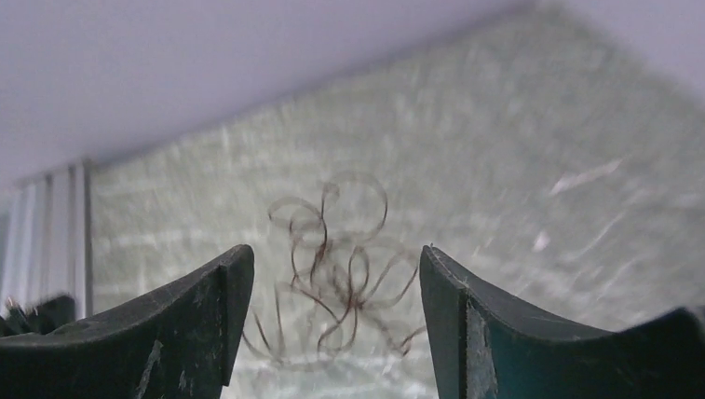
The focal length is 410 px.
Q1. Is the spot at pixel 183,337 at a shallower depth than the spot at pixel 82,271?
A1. Yep.

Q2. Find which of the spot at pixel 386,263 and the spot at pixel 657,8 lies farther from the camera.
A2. The spot at pixel 657,8.

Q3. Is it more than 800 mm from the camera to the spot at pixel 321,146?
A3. Nope.

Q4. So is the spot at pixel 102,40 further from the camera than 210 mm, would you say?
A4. Yep.

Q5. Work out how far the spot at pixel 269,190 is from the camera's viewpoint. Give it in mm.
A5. 465 mm.

